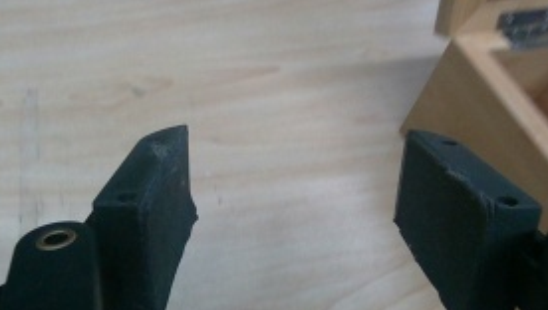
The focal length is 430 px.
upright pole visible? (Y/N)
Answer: N.
Given the spot at pixel (453, 179) and the spot at pixel (18, 219), return the one farther from the camera.
Answer: spot at pixel (18, 219)
Guess how far the spot at pixel (181, 297) is from the lens. (Unit: millimetres) Just the number.
Answer: 196
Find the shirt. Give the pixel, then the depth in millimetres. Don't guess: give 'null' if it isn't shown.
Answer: null
